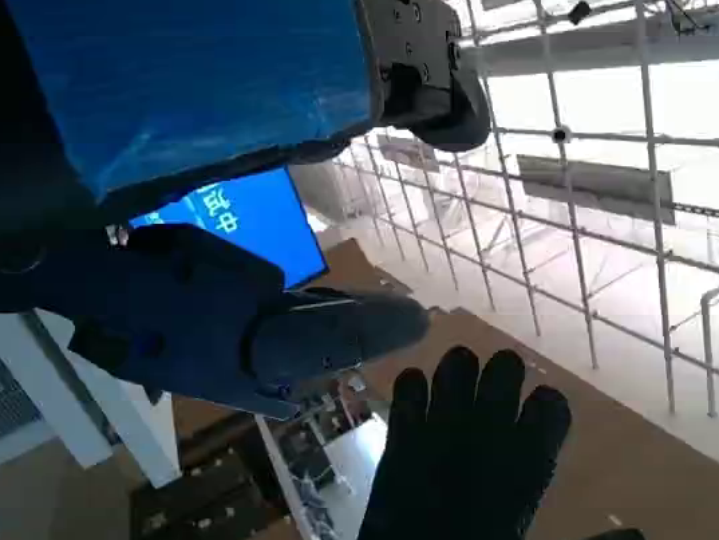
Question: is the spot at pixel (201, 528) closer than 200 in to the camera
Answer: Yes

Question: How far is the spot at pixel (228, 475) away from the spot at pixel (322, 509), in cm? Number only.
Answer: 59.5

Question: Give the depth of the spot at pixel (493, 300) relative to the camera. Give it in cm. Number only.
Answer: 424.6

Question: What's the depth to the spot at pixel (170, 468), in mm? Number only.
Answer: 1037

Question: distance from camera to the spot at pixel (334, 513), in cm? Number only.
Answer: 283.9

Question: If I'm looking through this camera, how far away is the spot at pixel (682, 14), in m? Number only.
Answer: 2.138

